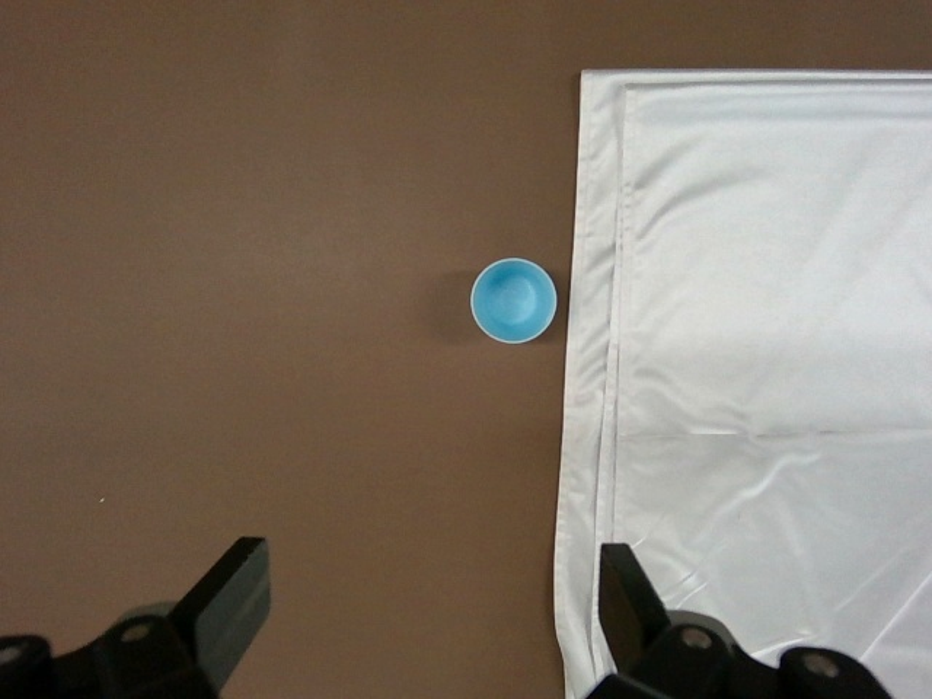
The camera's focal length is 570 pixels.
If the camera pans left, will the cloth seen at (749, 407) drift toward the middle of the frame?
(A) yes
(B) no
B

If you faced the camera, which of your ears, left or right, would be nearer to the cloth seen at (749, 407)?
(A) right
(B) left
B

